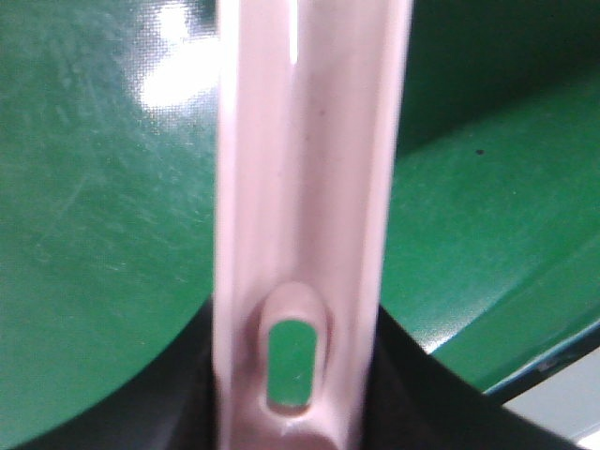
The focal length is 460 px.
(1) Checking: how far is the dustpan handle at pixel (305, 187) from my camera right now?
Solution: It's about 0.112 m away.
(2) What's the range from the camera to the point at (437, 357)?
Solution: 0.228 m.
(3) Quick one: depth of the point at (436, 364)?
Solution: Approximately 0.083 m.
